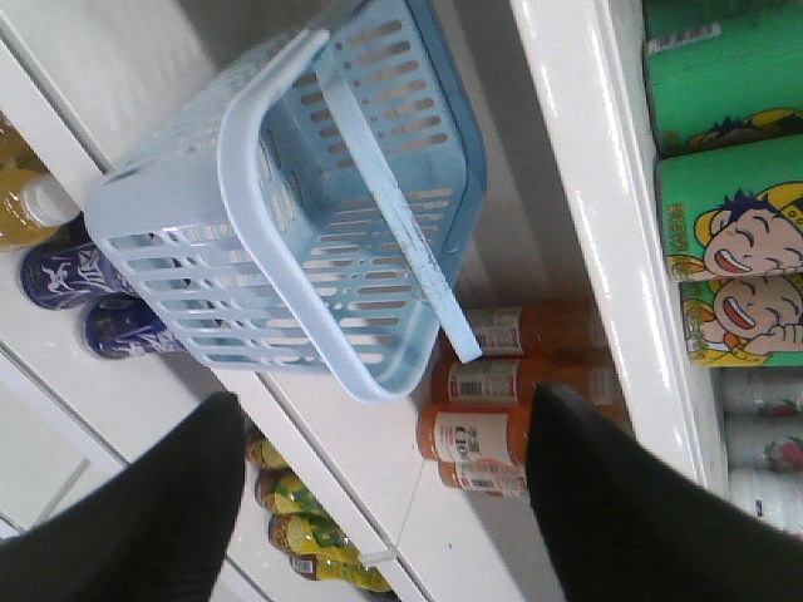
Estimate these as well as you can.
Depth estimate for the pale blue plastic shopping basket at column 303, row 213, please. Answer: about 54.8 cm
Would a move to the left bring the gripper in line with the pale blue plastic shopping basket at column 303, row 213? True or false? Answer: true
